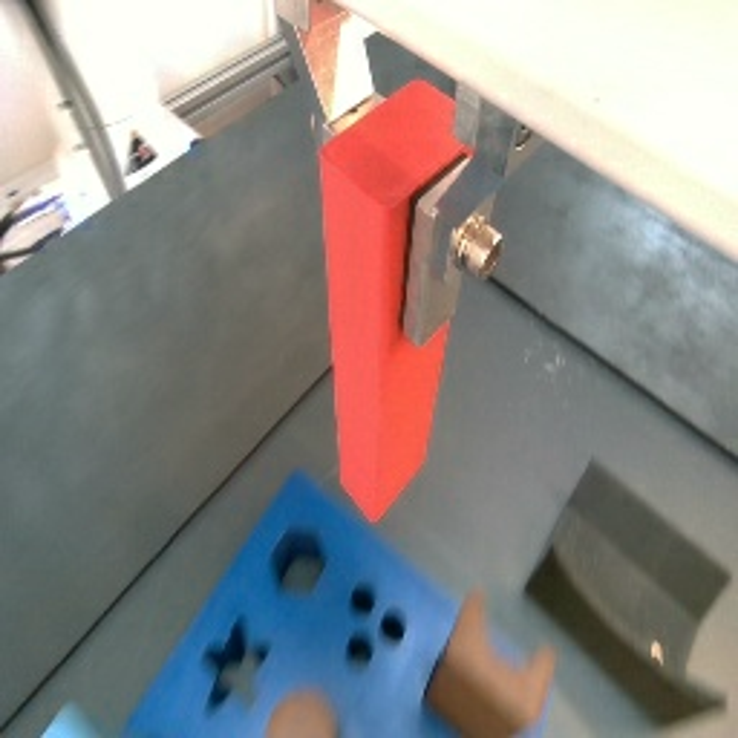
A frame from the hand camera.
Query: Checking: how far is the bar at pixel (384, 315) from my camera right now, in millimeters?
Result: 151 millimeters.
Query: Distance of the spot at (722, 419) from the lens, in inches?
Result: 17.5 inches.
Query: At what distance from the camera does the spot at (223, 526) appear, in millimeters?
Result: 414 millimeters.
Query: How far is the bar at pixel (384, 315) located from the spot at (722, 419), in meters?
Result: 0.460 meters.
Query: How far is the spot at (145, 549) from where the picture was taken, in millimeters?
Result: 388 millimeters.
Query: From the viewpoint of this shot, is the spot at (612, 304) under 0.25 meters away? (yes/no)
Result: No.
